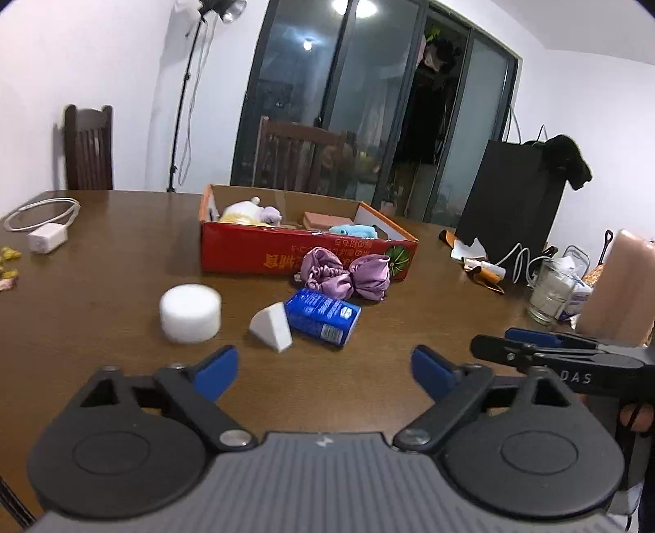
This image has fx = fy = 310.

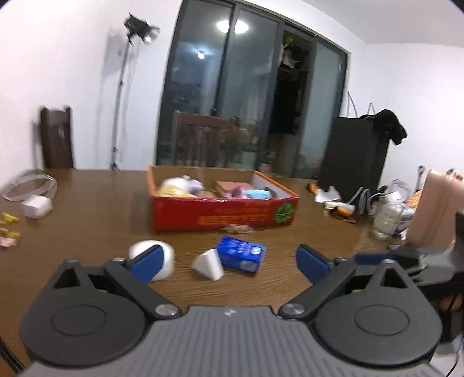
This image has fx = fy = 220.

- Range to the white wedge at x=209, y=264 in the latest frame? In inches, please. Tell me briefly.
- Around 11.6 inches.
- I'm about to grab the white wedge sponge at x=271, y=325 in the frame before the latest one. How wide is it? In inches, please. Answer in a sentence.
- My estimate is 1.5 inches.
